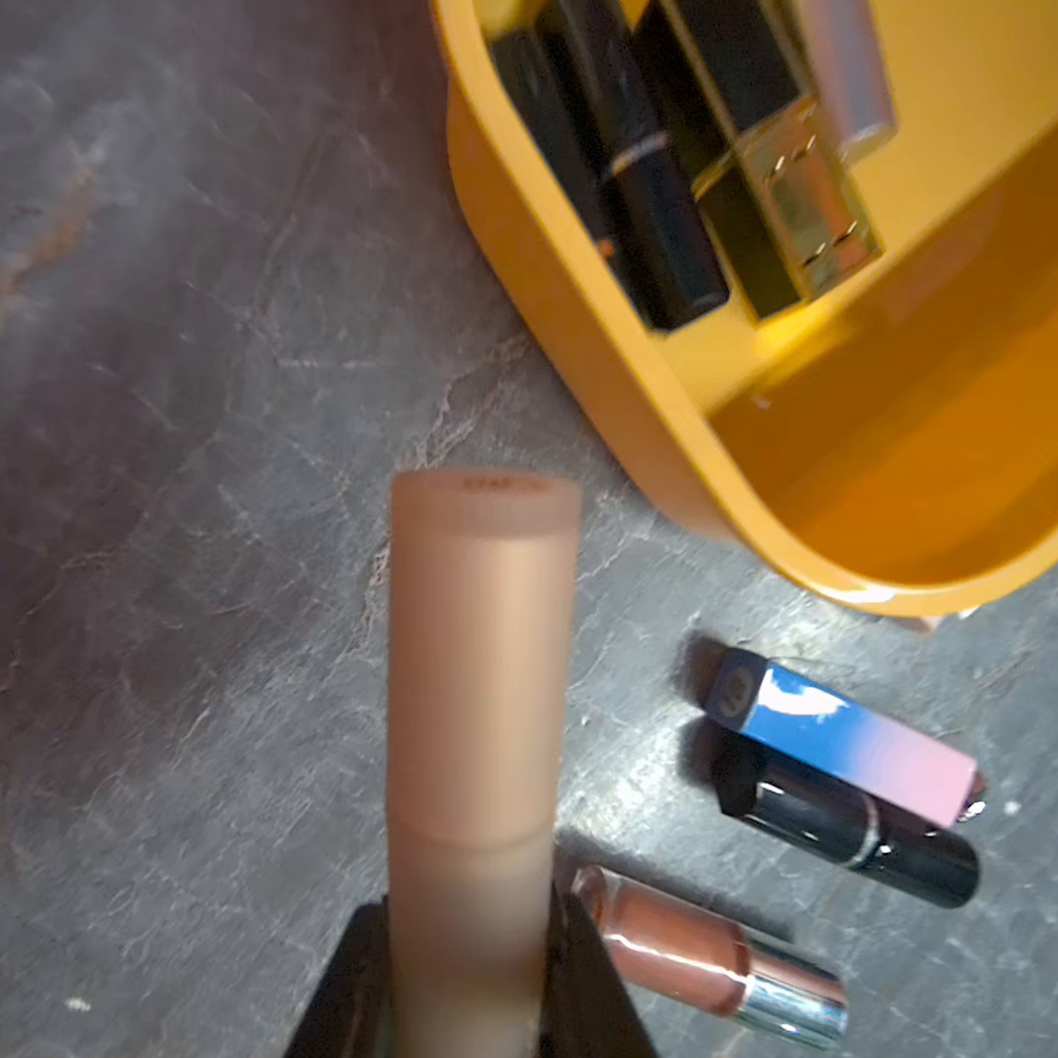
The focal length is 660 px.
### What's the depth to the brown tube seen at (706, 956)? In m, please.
0.169 m

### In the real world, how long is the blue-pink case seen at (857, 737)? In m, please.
0.075 m

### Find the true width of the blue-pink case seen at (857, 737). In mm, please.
19 mm

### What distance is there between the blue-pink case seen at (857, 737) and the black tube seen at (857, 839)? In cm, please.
2.6 cm

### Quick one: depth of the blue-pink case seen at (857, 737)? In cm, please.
17.2 cm

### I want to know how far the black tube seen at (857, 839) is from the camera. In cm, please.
17.4 cm

